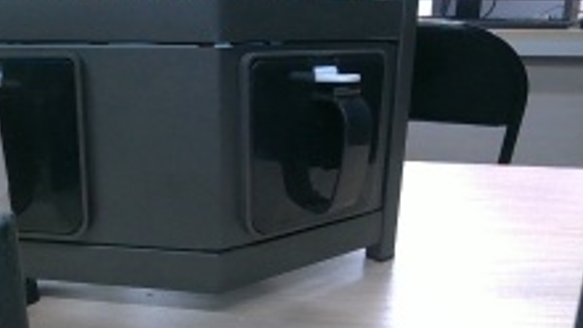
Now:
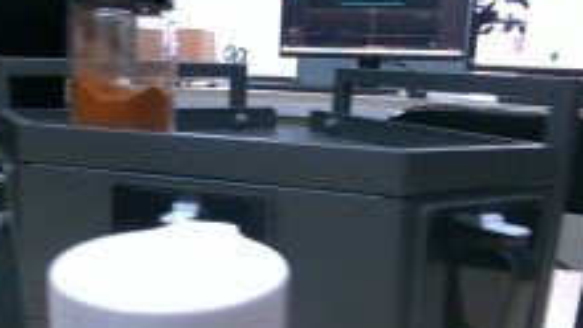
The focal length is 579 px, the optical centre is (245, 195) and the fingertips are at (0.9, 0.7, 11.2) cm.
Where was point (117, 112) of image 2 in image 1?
out of view
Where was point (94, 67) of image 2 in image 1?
out of view
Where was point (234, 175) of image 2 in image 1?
[39, 36]
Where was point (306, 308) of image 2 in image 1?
[128, 179]
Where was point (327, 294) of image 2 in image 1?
[148, 161]
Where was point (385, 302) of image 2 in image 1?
[213, 165]
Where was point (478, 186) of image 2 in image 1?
[309, 37]
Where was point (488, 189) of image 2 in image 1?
[322, 40]
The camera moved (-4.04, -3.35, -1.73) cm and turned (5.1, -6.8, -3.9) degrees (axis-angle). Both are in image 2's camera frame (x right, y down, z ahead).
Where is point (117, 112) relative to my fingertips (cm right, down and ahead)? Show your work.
In image 1: out of view, so can't triangulate
Depth ≈ 27.2 cm
Right of the camera = (x - centre x) × depth / focal length = (117 - 245) × 27.2 / 579 = -6.0 cm
Down from the camera = (y - centre y) × depth / focal length = (112 - 195) × 27.2 / 579 = -3.9 cm
Offset = (right, down, depth) - fingertips = (-6.0, -3.9, 27.2) - (0.9, 0.7, 11.2) = (-6.9, -4.6, 16.0) cm
Between the fingers? no
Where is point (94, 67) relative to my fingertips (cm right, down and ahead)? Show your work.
In image 1: out of view, so can't triangulate
Depth ≈ 27.1 cm
Right of the camera = (x - centre x) × depth / focal length = (94 - 245) × 27.1 / 579 = -7.1 cm
Down from the camera = (y - centre y) × depth / focal length = (67 - 195) × 27.1 / 579 = -6.0 cm
Offset = (right, down, depth) - fingertips = (-7.1, -6.0, 27.1) - (0.9, 0.7, 11.2) = (-8.0, -6.7, 15.9) cm
Between the fingers? no
